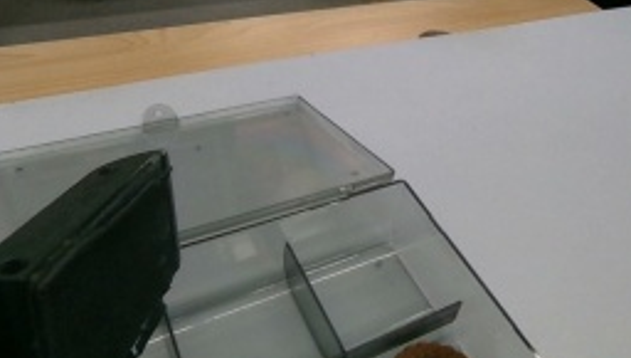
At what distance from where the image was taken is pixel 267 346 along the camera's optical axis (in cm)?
24.2

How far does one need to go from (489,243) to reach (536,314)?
0.153 ft

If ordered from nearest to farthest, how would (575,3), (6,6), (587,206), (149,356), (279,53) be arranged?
(149,356) → (587,206) → (279,53) → (575,3) → (6,6)

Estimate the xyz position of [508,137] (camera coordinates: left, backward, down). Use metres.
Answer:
(-0.136, -0.366, -0.029)

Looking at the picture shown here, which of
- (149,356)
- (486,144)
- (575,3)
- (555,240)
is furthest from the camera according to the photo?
(575,3)

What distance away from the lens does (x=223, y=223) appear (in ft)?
0.770

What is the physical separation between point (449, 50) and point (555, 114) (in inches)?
4.05

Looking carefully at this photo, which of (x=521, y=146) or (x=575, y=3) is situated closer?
(x=521, y=146)

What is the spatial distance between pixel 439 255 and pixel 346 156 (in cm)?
8.3

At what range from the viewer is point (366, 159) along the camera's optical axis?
0.942 feet

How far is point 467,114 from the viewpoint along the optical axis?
378 mm

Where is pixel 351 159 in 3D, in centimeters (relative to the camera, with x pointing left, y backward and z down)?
(-2.0, -29.5, -1.1)

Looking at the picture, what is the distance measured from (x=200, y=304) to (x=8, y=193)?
0.401 ft

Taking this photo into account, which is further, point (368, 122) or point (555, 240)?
point (368, 122)

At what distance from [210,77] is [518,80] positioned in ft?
0.795

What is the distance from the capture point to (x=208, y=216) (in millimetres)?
285

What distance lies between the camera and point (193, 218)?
28.2 cm

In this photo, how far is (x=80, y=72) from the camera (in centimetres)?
39.5

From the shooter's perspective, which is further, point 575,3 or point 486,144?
point 575,3

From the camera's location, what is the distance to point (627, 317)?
272 millimetres

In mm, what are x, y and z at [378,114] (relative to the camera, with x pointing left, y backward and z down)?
(-44, -367, -45)

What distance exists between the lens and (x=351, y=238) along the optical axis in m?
0.277

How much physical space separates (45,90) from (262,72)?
14.7 centimetres
